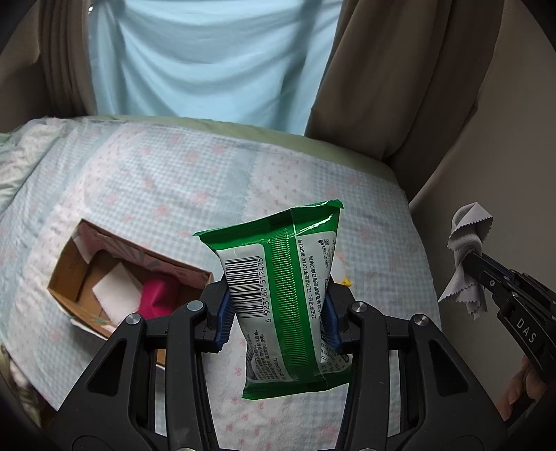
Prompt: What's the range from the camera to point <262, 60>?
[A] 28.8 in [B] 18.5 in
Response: A

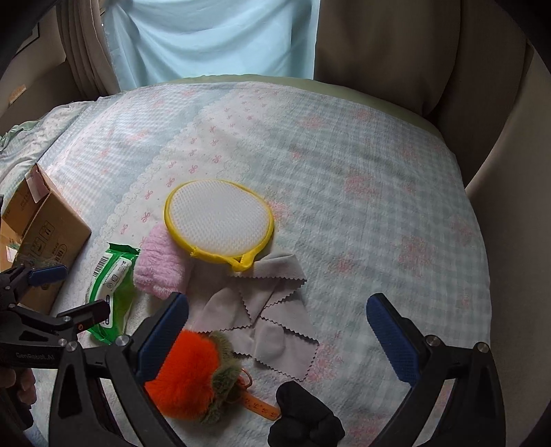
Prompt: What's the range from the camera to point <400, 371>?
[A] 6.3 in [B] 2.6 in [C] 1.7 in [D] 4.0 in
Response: B

